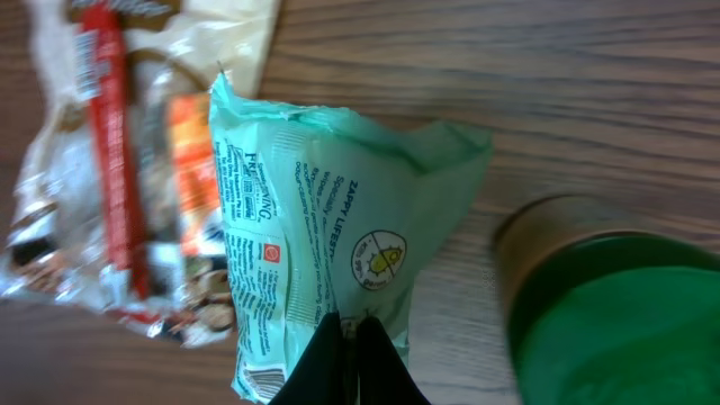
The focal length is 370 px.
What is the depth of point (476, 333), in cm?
18.4
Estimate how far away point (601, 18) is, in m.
0.144
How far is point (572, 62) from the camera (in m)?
0.149
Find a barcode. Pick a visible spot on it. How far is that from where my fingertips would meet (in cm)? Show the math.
Where the fingertips would meet: at (356, 335), depth ≈ 9.5 cm
Barcode: at (86, 39), depth ≈ 17.3 cm
Ahead = object depth - fingertip depth = 17.3 - 9.5 = 7.8 cm
Right of the fingertips ≈ -12.9 cm
Down from the fingertips ≈ -11.2 cm
Total distance = √(ahead² + right² + down²) = √(7.8² + (-12.9)² + (-11.2)²) = 18.8 cm
